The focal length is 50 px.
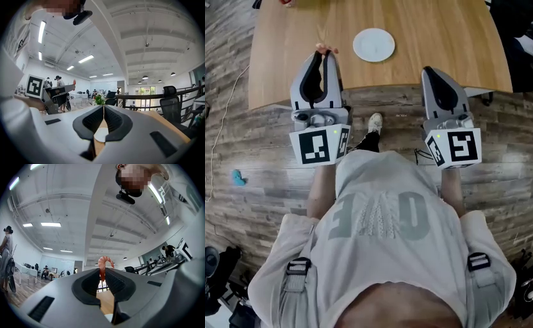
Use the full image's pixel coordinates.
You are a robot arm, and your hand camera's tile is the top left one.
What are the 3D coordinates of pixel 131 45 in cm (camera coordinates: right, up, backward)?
(172.5, 218.3, -230.3)

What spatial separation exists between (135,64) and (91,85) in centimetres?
587.4

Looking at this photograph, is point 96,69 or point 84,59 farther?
point 96,69

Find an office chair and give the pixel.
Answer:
[171, 105]

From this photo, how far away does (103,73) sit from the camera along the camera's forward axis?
6.750 metres

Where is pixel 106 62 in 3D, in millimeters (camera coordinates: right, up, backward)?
(309, 1752, -4331)

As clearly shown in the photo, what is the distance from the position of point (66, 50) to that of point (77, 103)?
3.940 meters

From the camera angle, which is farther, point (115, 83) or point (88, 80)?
point (88, 80)

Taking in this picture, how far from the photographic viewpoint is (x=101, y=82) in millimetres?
6364

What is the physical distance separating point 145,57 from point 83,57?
5.065 m

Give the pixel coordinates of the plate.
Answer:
(101, 134)

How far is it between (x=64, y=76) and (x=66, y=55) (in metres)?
2.662

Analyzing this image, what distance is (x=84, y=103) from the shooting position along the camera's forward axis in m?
3.530

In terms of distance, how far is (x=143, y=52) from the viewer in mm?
2520

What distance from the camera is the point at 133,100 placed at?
645.8 cm

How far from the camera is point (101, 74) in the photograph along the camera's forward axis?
6.696 metres

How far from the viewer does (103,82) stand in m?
6.307

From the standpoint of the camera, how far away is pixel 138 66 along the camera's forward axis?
4.144 m
